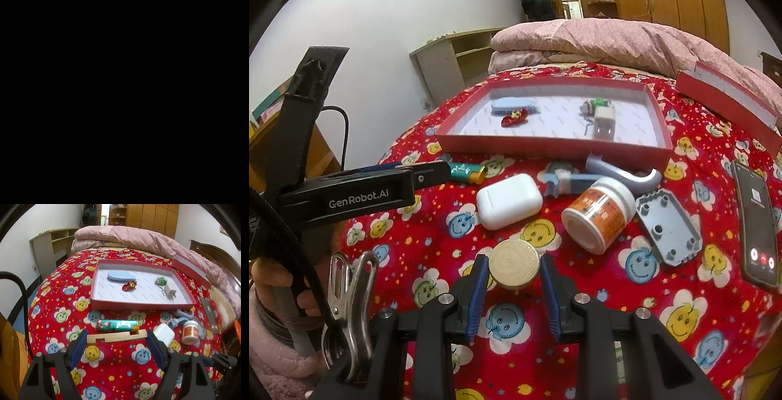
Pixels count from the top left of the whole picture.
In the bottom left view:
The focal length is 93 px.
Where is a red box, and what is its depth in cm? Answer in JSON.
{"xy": [141, 303], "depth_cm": 16.8}
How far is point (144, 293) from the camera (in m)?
0.23
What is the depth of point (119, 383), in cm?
11.0
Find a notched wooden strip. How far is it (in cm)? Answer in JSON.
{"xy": [116, 336], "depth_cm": 10.5}
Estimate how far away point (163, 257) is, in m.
0.65
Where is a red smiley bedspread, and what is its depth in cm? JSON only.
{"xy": [114, 370], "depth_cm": 12.5}
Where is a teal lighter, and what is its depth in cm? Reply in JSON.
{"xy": [117, 325], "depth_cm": 16.3}
